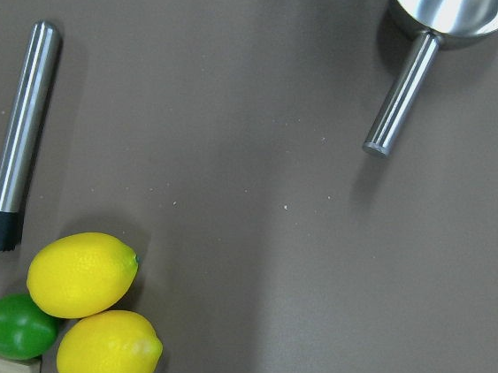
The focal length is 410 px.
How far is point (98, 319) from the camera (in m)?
0.322
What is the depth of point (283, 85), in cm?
34.8
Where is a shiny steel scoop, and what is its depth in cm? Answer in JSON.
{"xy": [447, 15], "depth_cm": 30.7}
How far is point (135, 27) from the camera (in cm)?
36.5
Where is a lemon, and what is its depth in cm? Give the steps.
Pixel: (80, 273)
Edges: (29, 292), (135, 256)
Size in the image = √((135 − 29)² + (292 − 256)²) = 112 px
Real size ≈ 8.5 cm
Depth = focal length × real size / size in the image = 410 × 8.5 / 112 = 31.1 cm
